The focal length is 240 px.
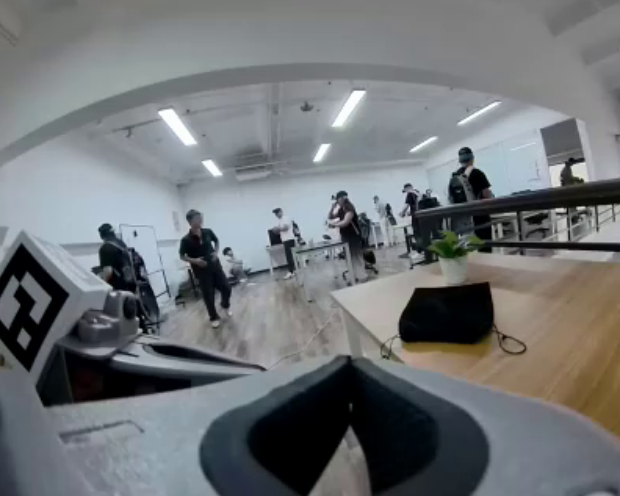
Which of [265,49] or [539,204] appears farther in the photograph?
[265,49]

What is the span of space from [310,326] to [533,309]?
2423 mm

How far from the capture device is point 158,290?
4.416 metres

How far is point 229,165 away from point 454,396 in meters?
6.385

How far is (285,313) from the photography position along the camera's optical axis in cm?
324.7

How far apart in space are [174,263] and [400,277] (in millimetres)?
5589

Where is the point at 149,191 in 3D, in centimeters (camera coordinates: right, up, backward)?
(-346.3, 116.2, -462.5)

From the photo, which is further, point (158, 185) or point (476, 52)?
point (158, 185)

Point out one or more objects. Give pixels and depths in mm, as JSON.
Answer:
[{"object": "bag", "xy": [448, 312], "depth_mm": 528}]

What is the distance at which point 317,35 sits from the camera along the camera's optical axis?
136.7 cm

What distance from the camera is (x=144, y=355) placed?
0.134 metres

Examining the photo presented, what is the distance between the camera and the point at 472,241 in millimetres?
723

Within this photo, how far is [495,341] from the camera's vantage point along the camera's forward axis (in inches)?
14.57

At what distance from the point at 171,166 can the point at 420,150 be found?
625.9 centimetres

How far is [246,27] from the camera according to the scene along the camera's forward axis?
50.40 inches

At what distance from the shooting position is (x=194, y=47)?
1260mm

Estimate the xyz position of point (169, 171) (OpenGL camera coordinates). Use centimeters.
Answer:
(-342.4, 180.3, -527.5)

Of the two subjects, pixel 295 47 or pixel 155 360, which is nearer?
pixel 155 360
